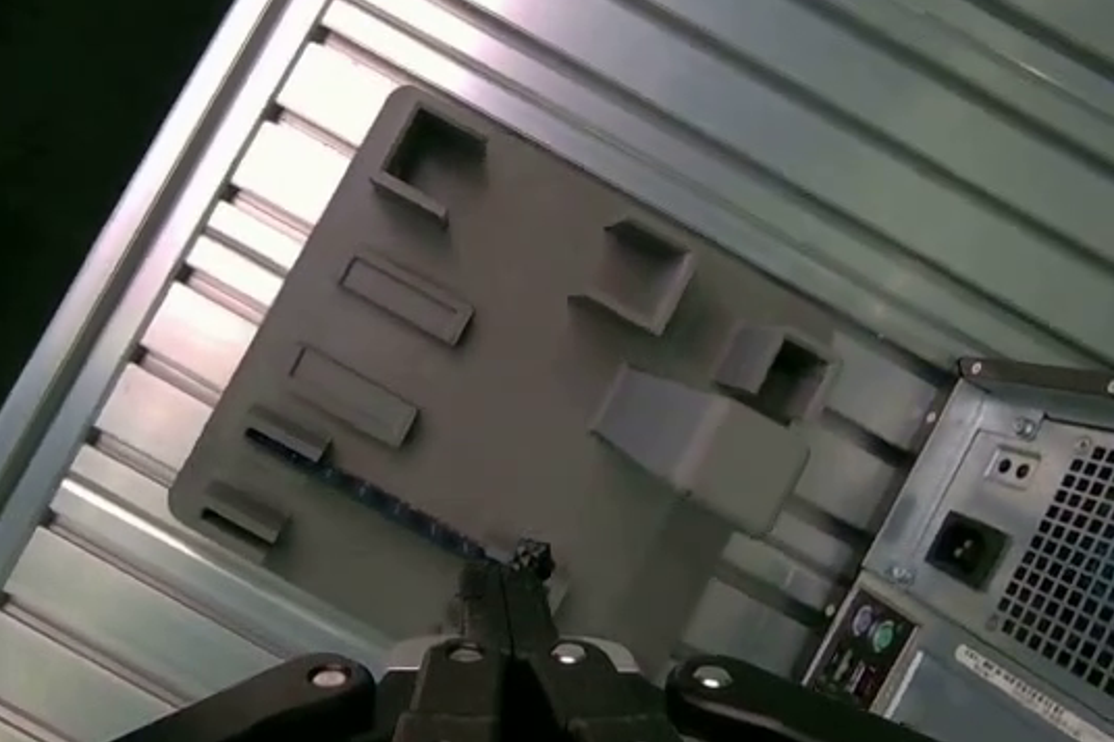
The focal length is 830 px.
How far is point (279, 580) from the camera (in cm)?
34.9
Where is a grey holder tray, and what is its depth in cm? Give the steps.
Pixel: (420, 414)
Edge pixels: (283, 291), (727, 536)
Span in the image = √((727 − 283)² + (536 − 291)²) = 507 px
Physical span ≈ 21.5 cm
Depth = focal length × physical span / span in the image = 830 × 21.5 / 507 = 35.2 cm
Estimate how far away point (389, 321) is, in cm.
34.7
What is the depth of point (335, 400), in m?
0.336
